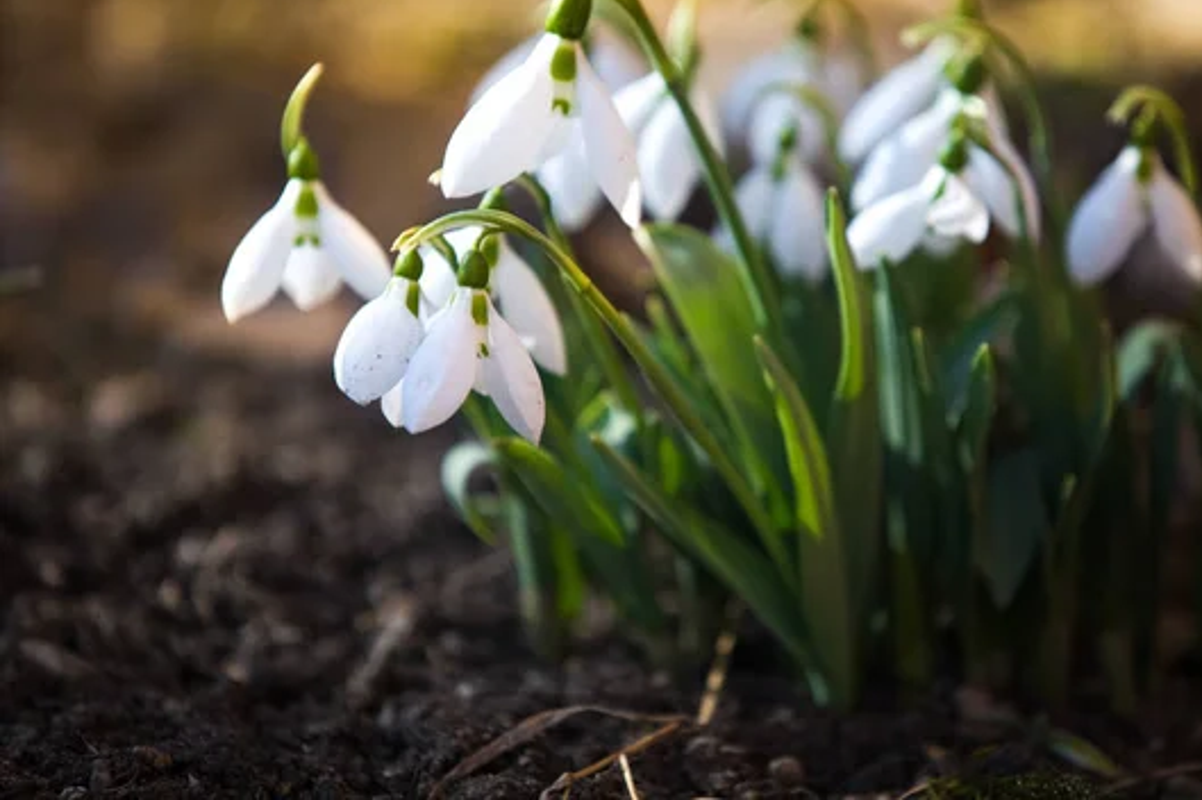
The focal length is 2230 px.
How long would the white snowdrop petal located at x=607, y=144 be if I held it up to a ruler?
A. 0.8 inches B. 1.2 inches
A
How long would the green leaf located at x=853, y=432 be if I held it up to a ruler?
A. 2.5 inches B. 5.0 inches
A
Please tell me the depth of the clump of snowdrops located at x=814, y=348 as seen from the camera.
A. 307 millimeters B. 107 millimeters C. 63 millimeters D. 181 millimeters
A
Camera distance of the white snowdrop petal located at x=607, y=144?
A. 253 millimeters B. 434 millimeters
A
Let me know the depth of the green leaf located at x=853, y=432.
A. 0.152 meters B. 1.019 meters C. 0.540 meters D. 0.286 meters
D
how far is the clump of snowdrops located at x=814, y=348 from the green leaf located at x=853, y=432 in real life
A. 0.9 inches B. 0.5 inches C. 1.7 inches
A
